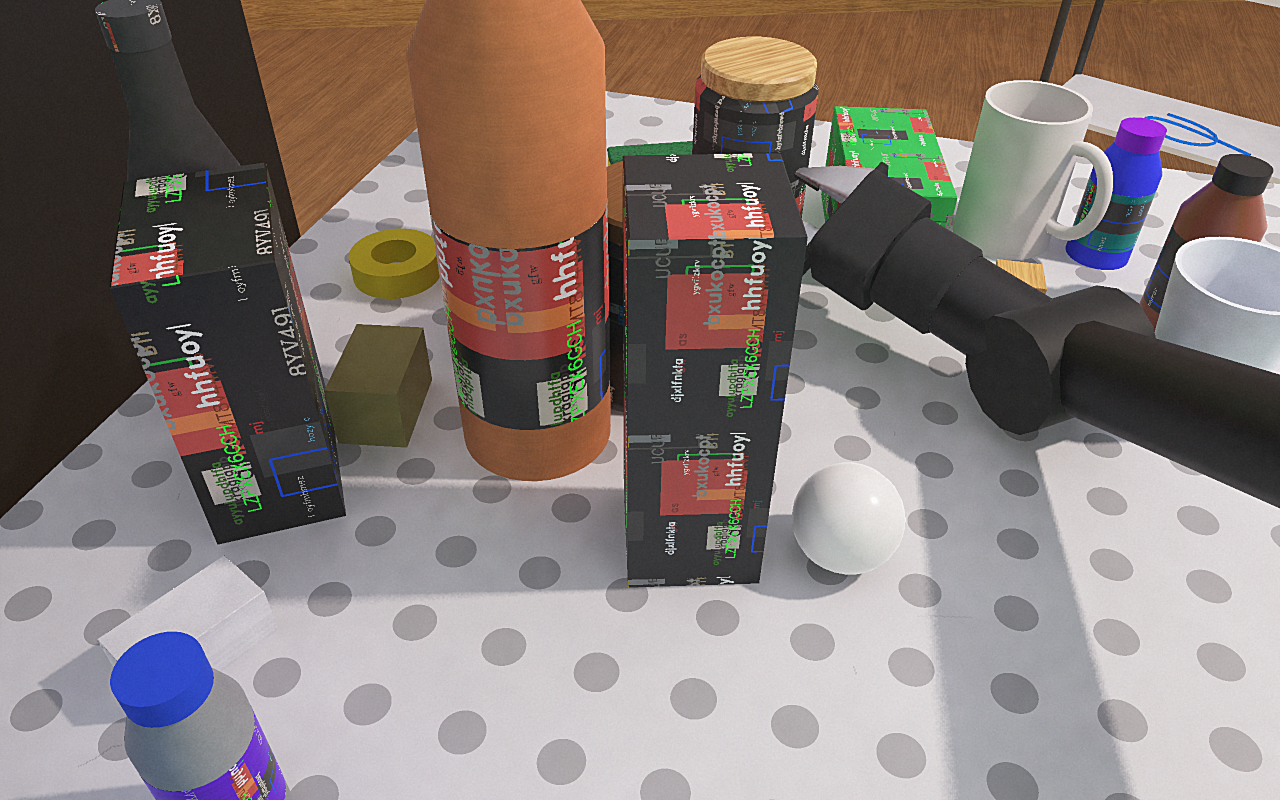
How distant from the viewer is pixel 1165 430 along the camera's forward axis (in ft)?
1.480

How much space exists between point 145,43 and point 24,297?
0.472m

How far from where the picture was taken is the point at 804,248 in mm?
371

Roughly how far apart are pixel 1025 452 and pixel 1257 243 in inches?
7.04

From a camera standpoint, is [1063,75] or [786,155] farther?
[1063,75]

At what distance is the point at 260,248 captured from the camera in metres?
0.435

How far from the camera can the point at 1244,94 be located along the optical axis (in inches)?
116.65

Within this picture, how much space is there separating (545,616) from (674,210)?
0.220m

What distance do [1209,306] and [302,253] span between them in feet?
1.968

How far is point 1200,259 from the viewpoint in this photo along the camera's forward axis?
1.895 feet

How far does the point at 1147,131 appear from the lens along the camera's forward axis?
67.0cm

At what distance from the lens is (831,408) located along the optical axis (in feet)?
1.993

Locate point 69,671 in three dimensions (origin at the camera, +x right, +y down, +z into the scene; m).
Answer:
(-0.269, 0.128, 0.463)

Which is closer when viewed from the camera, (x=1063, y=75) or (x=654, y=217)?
(x=654, y=217)

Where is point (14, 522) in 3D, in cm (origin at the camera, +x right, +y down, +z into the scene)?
(-33.9, 6.6, 53.2)

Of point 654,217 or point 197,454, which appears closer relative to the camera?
point 654,217

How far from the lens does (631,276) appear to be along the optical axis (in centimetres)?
37.6

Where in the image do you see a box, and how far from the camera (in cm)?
(228,347), 44.8 cm

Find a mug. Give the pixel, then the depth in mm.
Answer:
(1028, 170), 688 mm
